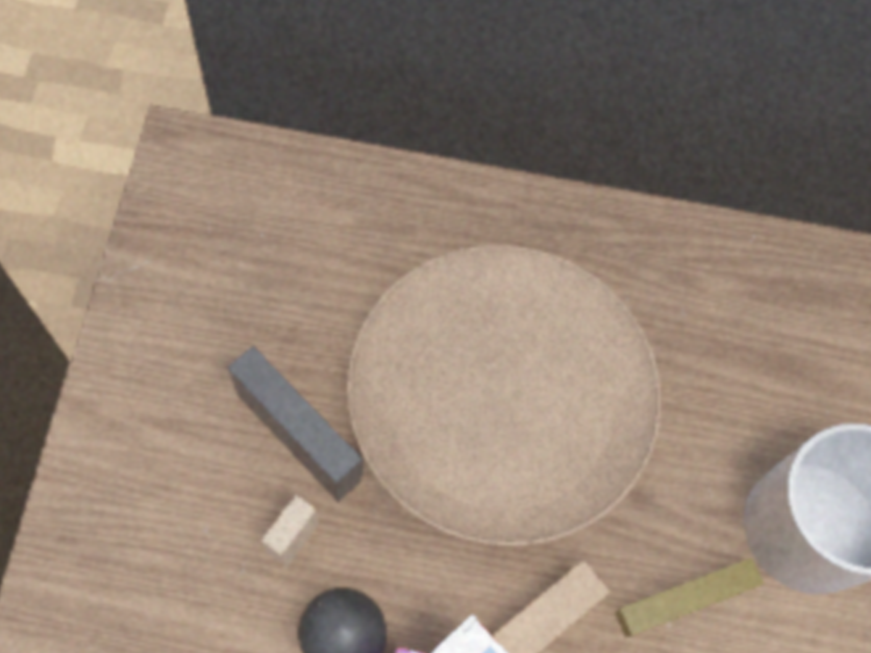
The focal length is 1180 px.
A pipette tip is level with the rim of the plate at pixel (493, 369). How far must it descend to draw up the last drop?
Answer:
0.021m
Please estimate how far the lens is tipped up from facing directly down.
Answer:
21 deg
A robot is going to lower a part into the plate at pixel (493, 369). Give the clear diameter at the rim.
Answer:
0.221m
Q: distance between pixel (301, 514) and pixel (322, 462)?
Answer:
0.037m
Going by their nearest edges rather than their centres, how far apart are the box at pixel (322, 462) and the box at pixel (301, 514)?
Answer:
0.021m
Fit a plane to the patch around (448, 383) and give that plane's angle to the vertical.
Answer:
90 deg
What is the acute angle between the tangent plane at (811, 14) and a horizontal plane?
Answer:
90 deg
